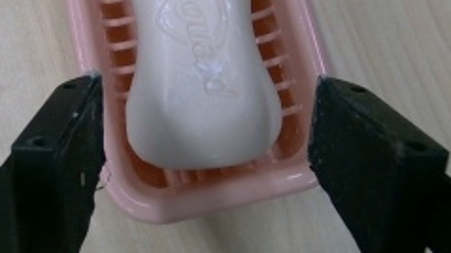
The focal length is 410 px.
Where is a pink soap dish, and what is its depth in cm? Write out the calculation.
Position in the image: (161, 195)
Opposite edges: (81, 69), (312, 20)
Span in pixels = √((312 − 81)² + (69 − 20)²) = 236 px
True span ≈ 8.4 cm
Distance from the camera = focal length × true span ÷ span in pixels = 410 × 8.4 ÷ 236 = 14.6 cm
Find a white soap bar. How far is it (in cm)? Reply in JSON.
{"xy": [202, 104], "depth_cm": 12.4}
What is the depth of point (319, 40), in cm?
14.6
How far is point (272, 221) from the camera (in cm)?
16.3
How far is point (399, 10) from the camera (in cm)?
17.9
